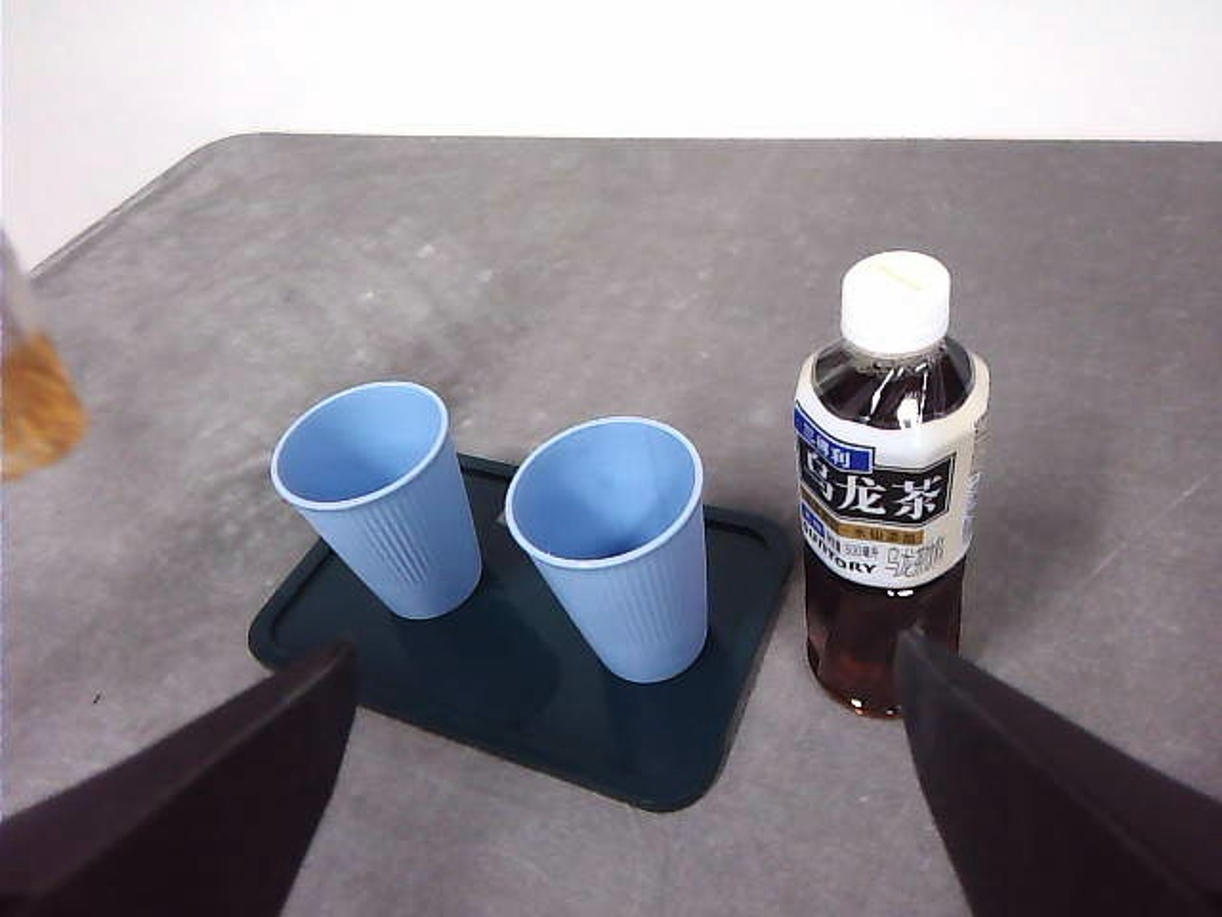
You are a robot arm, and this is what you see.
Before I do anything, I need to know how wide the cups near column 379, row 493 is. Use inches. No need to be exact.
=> 3
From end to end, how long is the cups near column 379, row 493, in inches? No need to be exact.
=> 5
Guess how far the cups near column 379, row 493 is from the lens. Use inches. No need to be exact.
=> 15
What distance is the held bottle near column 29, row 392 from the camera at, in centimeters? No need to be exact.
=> 33
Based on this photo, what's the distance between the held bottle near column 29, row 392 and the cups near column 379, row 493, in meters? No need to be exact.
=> 0.14
